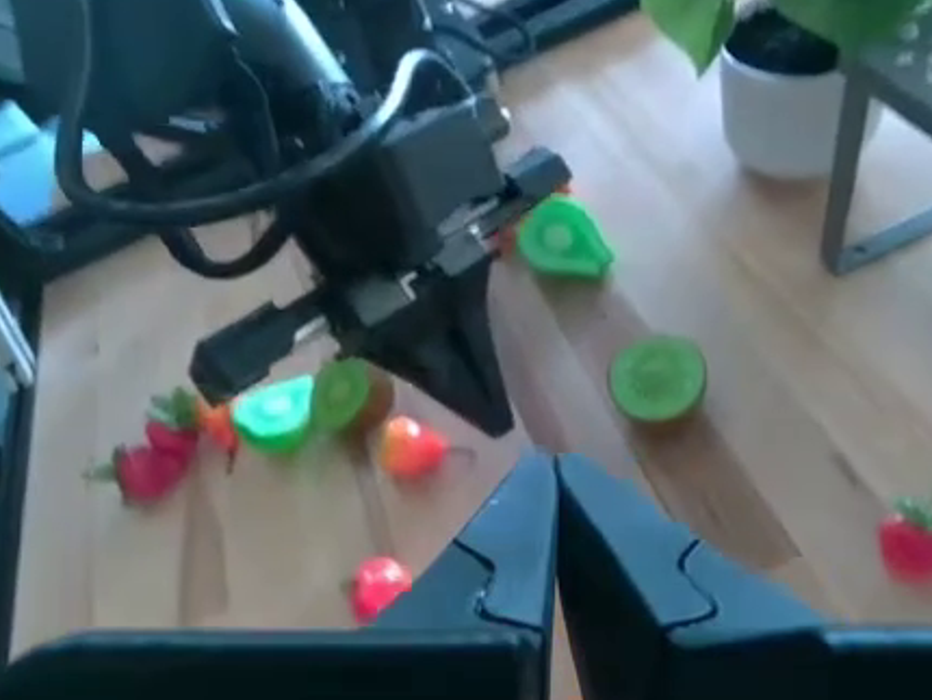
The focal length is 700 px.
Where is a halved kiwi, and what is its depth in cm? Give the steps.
Pixel: (657, 378)
Opposite edges: (610, 380), (705, 380)
Span in pixels = 705 - 610 = 95 px
Actual span ~ 4.6 cm
Distance from the camera = focal length * actual span / span in pixels = 700 * 4.6 / 95 = 33.9 cm
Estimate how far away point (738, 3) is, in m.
0.313
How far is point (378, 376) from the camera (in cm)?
39.0
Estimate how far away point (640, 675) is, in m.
0.064
